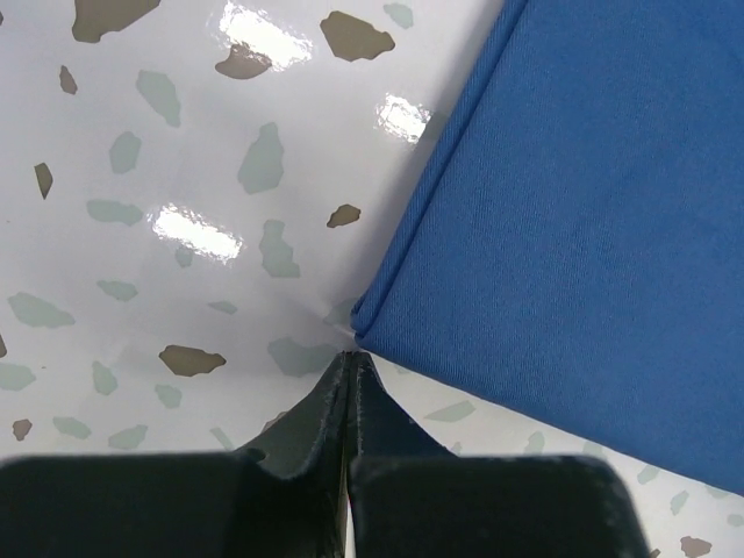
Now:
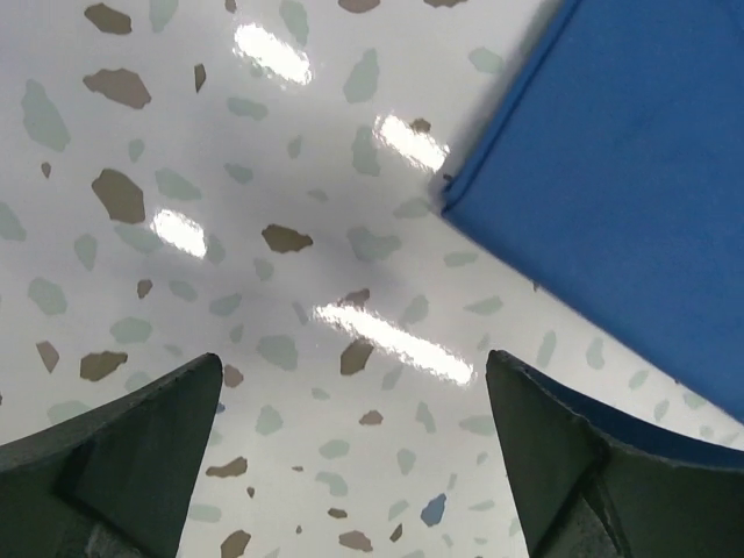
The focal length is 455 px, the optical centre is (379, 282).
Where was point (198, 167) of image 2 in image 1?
[63, 288]
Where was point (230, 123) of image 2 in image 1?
[96, 232]
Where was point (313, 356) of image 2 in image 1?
hidden
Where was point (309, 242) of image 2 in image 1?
[221, 361]
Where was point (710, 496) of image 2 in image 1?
on the gripper
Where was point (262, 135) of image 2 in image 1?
[139, 242]
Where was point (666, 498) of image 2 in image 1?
on the gripper
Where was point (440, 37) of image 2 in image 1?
[361, 99]
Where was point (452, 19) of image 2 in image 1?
[374, 73]
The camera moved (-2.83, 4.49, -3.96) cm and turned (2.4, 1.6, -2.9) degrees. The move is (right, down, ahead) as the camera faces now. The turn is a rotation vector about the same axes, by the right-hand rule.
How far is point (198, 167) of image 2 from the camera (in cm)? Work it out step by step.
Match in image 1: (63, 288)
Lens distortion: small
With the camera's turn undone = (63, 288) rotated by (-2.4, -1.6, 2.9) degrees = (43, 291)
Shift in x = 43 − 198 = -155 px
Pixels from centre = 43 − 379 = -336 px
Depth = (focal length × move right − pixels from centre × move ahead) / shift = (455 × (-2.83) − (-336) × (-3.96)) / (-155) = (-1287.65 − 1330.56) / (-155) = -2618.21 / (-155) = 16.9 cm
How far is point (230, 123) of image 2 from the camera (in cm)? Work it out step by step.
Match in image 1: (96, 232)
Lens distortion: small
With the camera's turn undone = (96, 232) rotated by (-2.4, -1.6, 2.9) degrees = (82, 236)
Shift in x = 82 − 230 = -148 px
Pixels from centre = 82 − 379 = -297 px
Depth = (focal length × move right − pixels from centre × move ahead) / shift = (455 × (-2.83) − (-297) × (-3.96)) / (-148) = (-1287.65 − 1176.12) / (-148) = -2463.77 / (-148) = 16.6 cm
